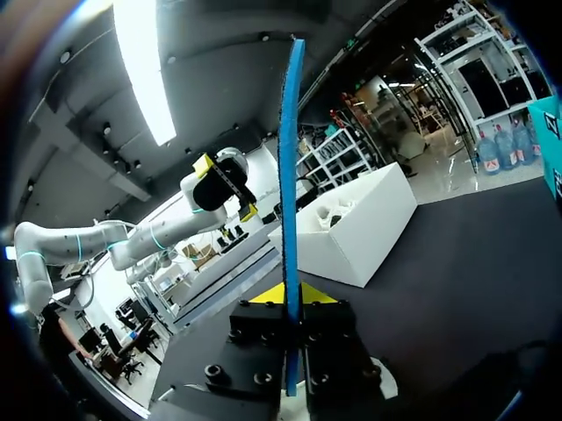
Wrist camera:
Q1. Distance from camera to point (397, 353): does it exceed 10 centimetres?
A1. Yes

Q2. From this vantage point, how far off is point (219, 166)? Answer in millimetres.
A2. 318 millimetres

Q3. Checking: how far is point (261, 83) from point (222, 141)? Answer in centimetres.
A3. 197.7 centimetres

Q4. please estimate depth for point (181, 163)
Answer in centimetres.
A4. 406.7 centimetres

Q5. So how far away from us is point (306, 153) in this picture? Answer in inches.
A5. 179.9 inches

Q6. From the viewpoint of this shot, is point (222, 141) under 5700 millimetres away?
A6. Yes

